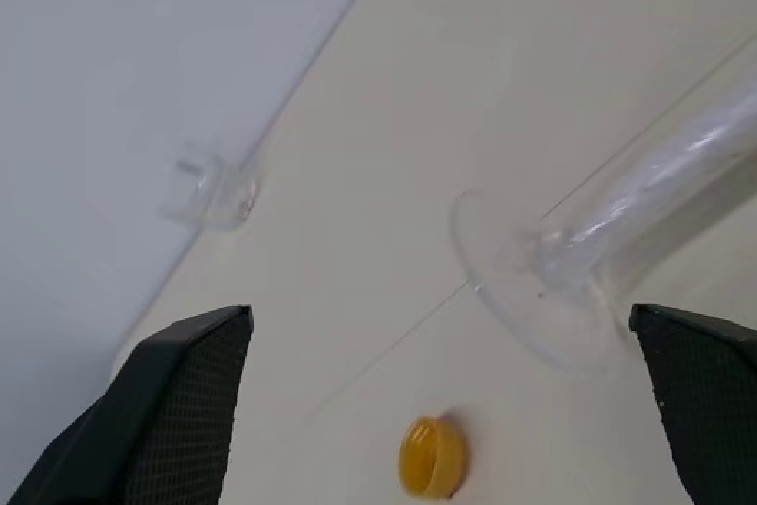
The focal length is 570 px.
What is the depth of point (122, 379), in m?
0.068
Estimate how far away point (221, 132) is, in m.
0.635
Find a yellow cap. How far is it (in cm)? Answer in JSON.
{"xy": [435, 451], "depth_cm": 23.0}
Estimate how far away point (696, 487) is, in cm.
8.2
